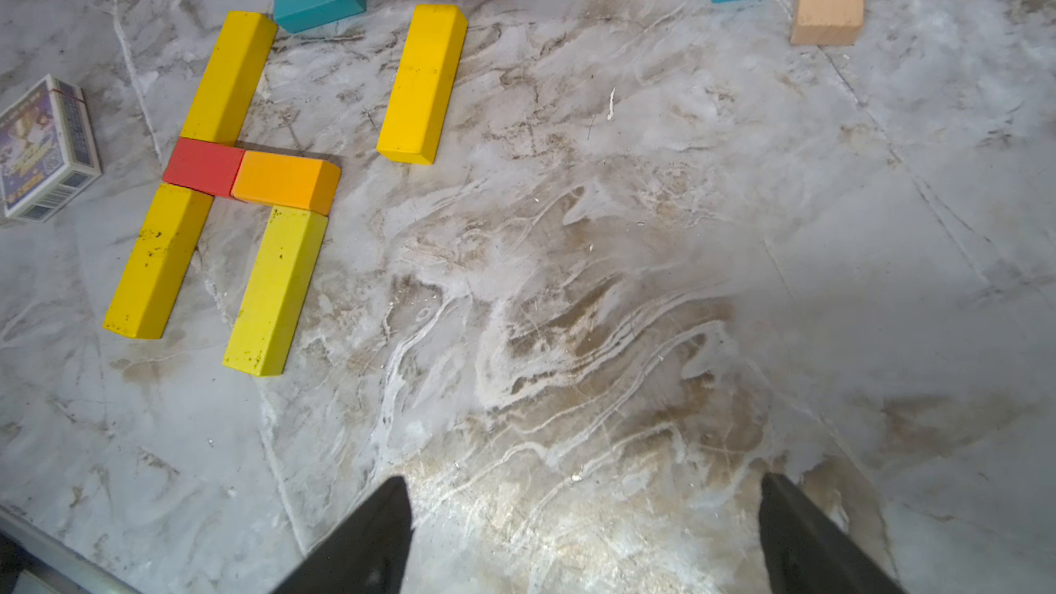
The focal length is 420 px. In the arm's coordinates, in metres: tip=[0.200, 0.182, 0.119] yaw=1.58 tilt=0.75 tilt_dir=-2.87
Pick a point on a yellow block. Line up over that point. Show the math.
Yellow block: at (141, 305)
Spot straight below the gripper: (643, 436)
Gap right in the image ≈ -0.300 m
Gap up in the image ≈ 0.063 m
Image right, in the arm's axes = (cos(yaw), sin(yaw)) = (cos(1.58), sin(1.58)) = (-0.009, 1.000)
Image up, in the arm's axes = (-sin(yaw), cos(yaw)) = (-1.000, -0.009)
Move = gap right × image right + gap up × image up = -0.300 × (-0.009, 1.000) + 0.063 × (-1.000, -0.009) = (-0.060, -0.301) m
Goal = tip + move = (0.200, 0.182) + (-0.060, -0.301) = (0.140, -0.119) m
Length of the move = √((-0.060)² + (-0.301)²) = 0.307 m
Already lined up (within 0.02 m)? 0.307 ≥ 0.02, so no
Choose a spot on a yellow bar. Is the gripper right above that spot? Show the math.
Yellow bar: at (279, 279)
Spot straight below the gripper: (643, 436)
Gap right in the image ≈ -0.201 m
Gap up in the image ≈ 0.074 m
Image right, in the arm's axes = (cos(yaw), sin(yaw)) = (cos(1.58), sin(1.58)) = (-0.009, 1.000)
Image up, in the arm's axes = (-sin(yaw), cos(yaw)) = (-1.000, -0.009)
Move = gap right × image right + gap up × image up = -0.201 × (-0.009, 1.000) + 0.074 × (-1.000, -0.009) = (-0.072, -0.202) m
Goal = tip + move = (0.200, 0.182) + (-0.072, -0.202) = (0.128, -0.020) m
Length of the move = √((-0.072)² + (-0.202)²) = 0.214 m
Lined up (within 0.02 m)? 0.214 ≥ 0.02, so no
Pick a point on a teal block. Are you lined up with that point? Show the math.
Teal block: at (309, 4)
Spot straight below the gripper: (643, 436)
Gap right in the image ≈ -0.211 m
Gap up in the image ≈ 0.247 m
Image right, in the arm's axes = (cos(yaw), sin(yaw)) = (cos(1.58), sin(1.58)) = (-0.009, 1.000)
Image up, in the arm's axes = (-sin(yaw), cos(yaw)) = (-1.000, -0.009)
Move = gap right × image right + gap up × image up = -0.211 × (-0.009, 1.000) + 0.247 × (-1.000, -0.009) = (-0.245, -0.213) m
Goal = tip + move = (0.200, 0.182) + (-0.245, -0.213) = (-0.045, -0.031) m
Length of the move = √((-0.245)² + (-0.213)²) = 0.325 m
Lined up (within 0.02 m)? 0.325 ≥ 0.02, so no
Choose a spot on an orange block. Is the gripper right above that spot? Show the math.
Orange block: at (276, 179)
Spot straight below the gripper: (643, 436)
Gap right in the image ≈ -0.214 m
Gap up in the image ≈ 0.131 m
Image right, in the arm's axes = (cos(yaw), sin(yaw)) = (cos(1.58), sin(1.58)) = (-0.009, 1.000)
Image up, in the arm's axes = (-sin(yaw), cos(yaw)) = (-1.000, -0.009)
Move = gap right × image right + gap up × image up = -0.214 × (-0.009, 1.000) + 0.131 × (-1.000, -0.009) = (-0.129, -0.215) m
Goal = tip + move = (0.200, 0.182) + (-0.129, -0.215) = (0.071, -0.033) m
Length of the move = √((-0.129)² + (-0.215)²) = 0.251 m
Lined up (within 0.02 m)? 0.251 ≥ 0.02, so no
